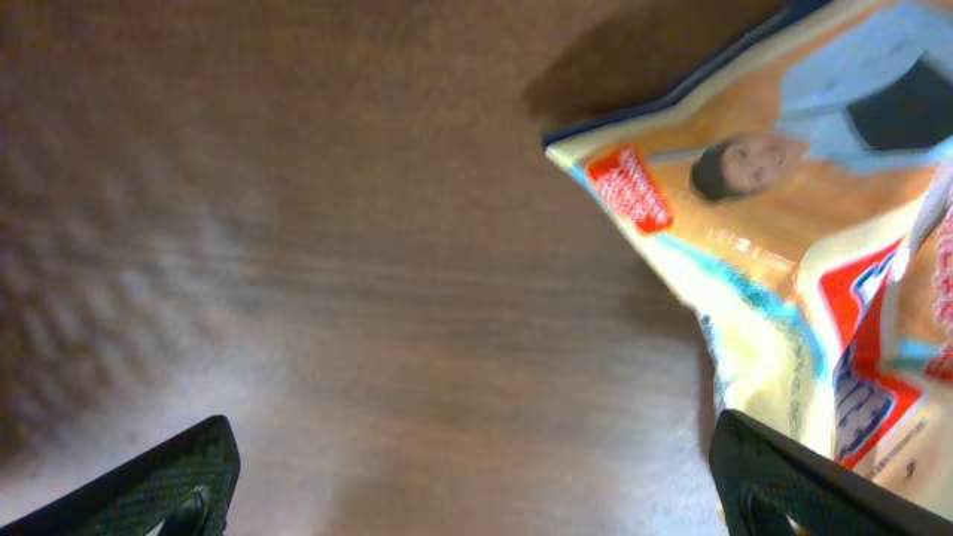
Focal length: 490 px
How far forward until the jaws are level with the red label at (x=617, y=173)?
7.1 centimeters ahead.

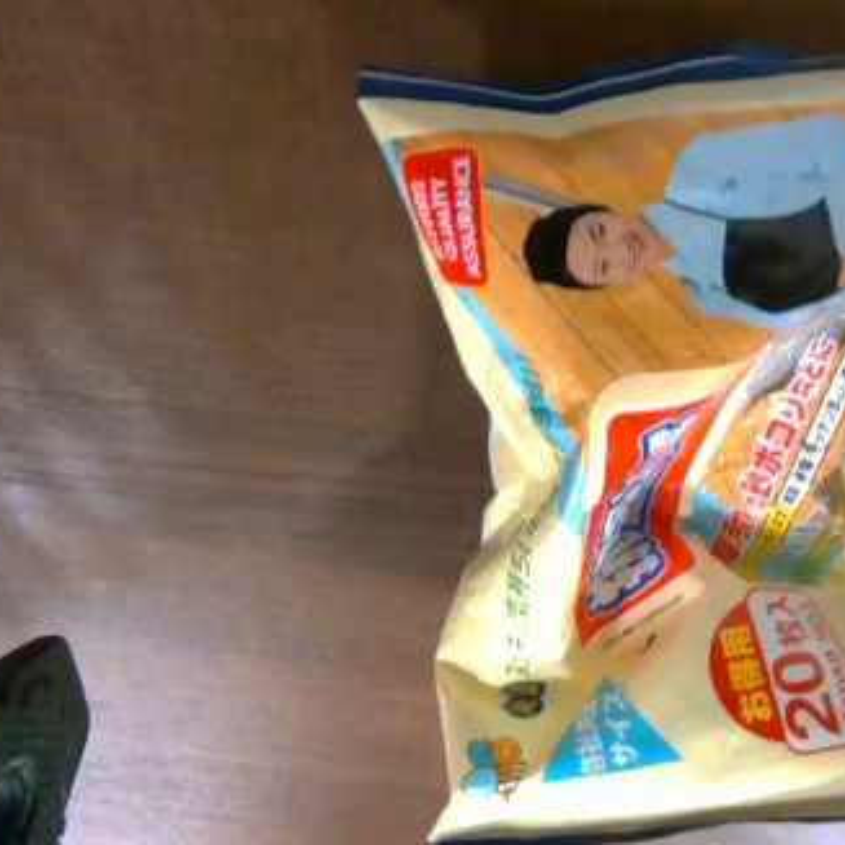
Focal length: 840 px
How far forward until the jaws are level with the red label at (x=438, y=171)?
10.2 centimeters ahead.

